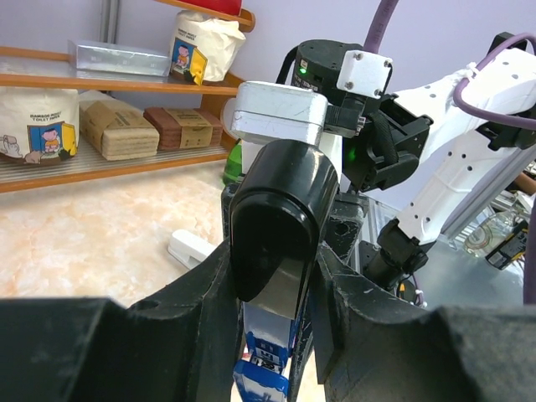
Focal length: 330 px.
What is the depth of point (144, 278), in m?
0.471
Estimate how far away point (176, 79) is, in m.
0.644
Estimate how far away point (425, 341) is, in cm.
3.7
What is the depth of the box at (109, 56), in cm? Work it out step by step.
Actual size ≈ 17.0 cm
Opposite edges: (69, 53), (170, 63)
Apparent size = √((170 − 69)² + (63 − 53)²) = 101 px
Distance from the camera = focal length × actual size / apparent size = 330 × 17.0 / 101 = 55.5 cm
